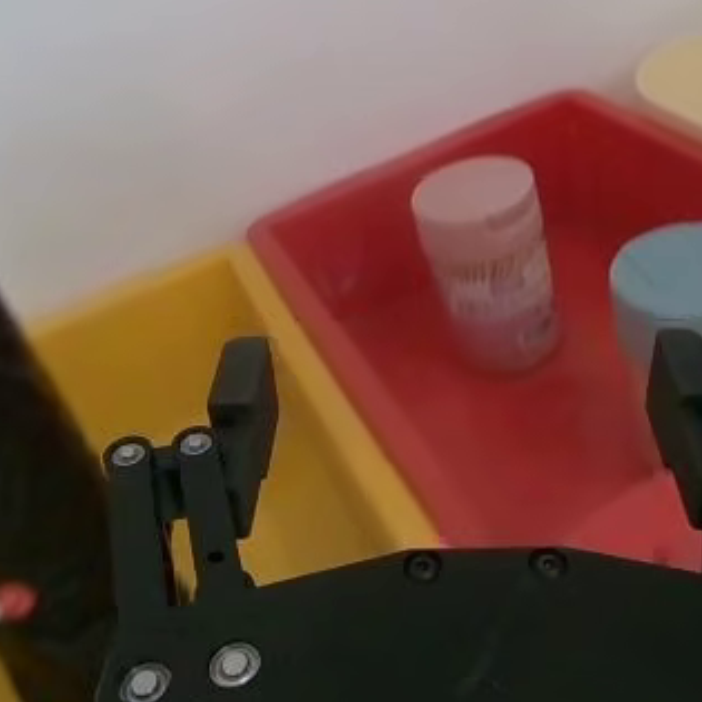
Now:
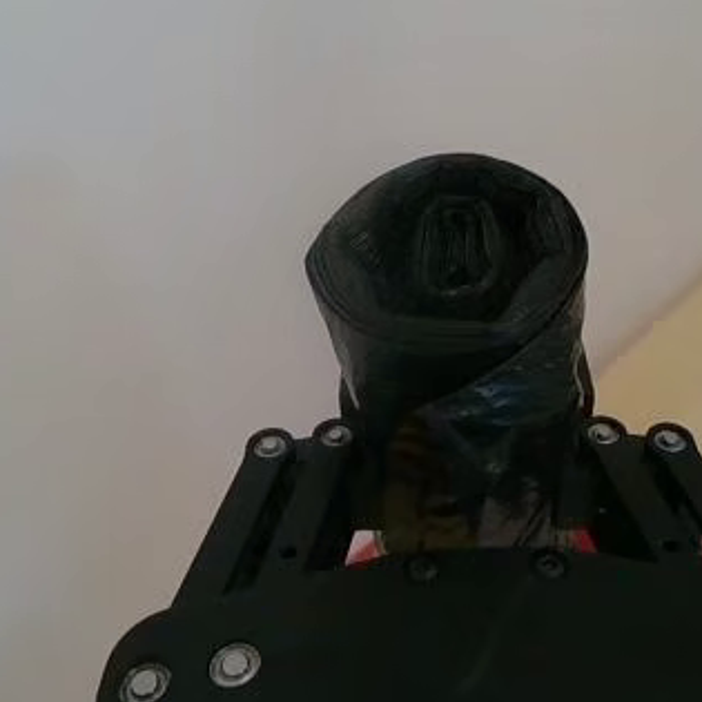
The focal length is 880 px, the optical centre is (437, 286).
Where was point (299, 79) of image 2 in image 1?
out of view
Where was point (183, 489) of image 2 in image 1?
[182, 12]
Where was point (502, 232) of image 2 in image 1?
moved
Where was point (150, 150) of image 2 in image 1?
out of view
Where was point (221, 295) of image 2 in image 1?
out of view
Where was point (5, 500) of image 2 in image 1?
out of view
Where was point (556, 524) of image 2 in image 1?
moved
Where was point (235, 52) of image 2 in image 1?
out of view
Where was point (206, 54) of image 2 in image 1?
out of view
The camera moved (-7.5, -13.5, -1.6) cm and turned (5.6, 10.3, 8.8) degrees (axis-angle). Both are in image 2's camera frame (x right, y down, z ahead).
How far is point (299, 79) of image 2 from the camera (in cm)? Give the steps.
Same point in image 1: out of view, so can't triangulate
Depth ≈ 33.5 cm
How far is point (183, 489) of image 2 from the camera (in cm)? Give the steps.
Same point in image 1: (182, 12)
Lens distortion: small
Corrected for the turn = (182, 12) rotated by (-5.6, -10.3, -8.8) degrees = (-27, 143)
Disparity in y = 143 − 489 = -346 px
Pixels from centre = 143 − 286 = -143 px
Depth = (focal length × move down − pixels from centre × move ahead) / disparity = (880 × (-13.5) − (-143) × (-1.6)) / (-346) = (-11880 − 228.8) / (-346) = -12108.8 / (-346) = 35.0 cm
